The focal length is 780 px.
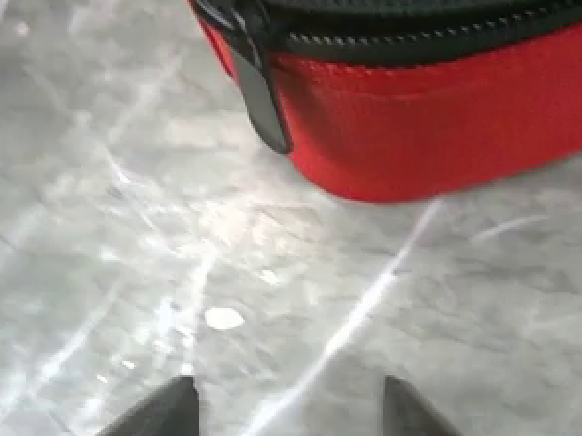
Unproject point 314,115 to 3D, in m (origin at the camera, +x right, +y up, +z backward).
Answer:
(0.004, 0.018, -0.142)

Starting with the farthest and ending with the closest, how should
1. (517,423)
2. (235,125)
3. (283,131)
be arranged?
(235,125), (517,423), (283,131)

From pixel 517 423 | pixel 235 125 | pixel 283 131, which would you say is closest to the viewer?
pixel 283 131

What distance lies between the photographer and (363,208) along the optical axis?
192 millimetres

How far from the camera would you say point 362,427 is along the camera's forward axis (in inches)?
7.06

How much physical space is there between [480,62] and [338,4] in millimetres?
27

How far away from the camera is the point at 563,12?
11.4 centimetres

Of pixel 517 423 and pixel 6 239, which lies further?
pixel 6 239

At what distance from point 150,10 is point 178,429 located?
129mm

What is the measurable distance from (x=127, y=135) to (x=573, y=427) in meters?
0.132

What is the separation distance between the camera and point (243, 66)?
12.4cm

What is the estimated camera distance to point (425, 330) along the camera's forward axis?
0.183 metres

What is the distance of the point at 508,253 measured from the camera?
18.4 centimetres

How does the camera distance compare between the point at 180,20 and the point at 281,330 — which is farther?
the point at 180,20

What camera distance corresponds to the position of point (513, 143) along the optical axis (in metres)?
0.161

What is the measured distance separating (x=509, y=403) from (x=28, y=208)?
13.0 centimetres

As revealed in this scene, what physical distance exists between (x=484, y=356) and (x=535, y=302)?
18 millimetres

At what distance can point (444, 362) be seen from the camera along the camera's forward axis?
180 mm

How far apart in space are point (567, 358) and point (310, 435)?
0.207 feet

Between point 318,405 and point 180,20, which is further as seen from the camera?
point 180,20

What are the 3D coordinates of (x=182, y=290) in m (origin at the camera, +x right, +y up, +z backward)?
(-0.027, -0.018, -0.193)

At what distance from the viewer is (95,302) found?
19.6cm

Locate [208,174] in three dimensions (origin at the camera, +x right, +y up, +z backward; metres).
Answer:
(-0.021, 0.011, -0.199)
